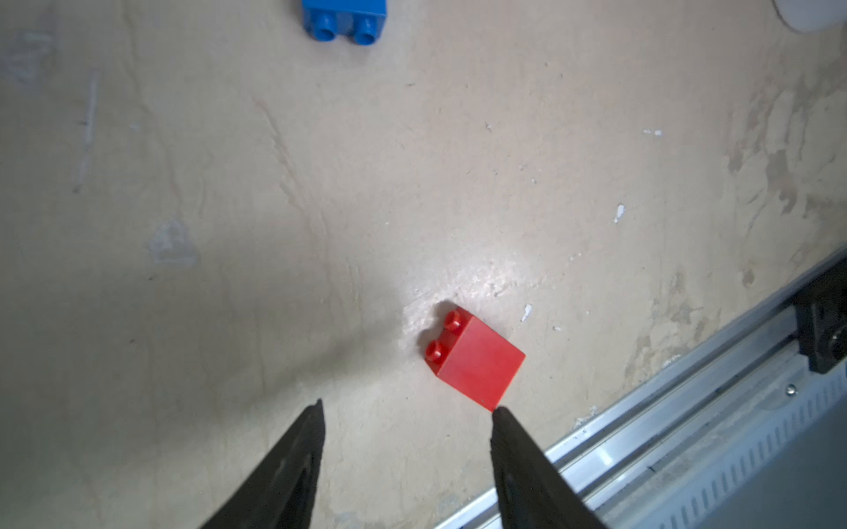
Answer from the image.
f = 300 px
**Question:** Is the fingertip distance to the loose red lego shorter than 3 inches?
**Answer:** yes

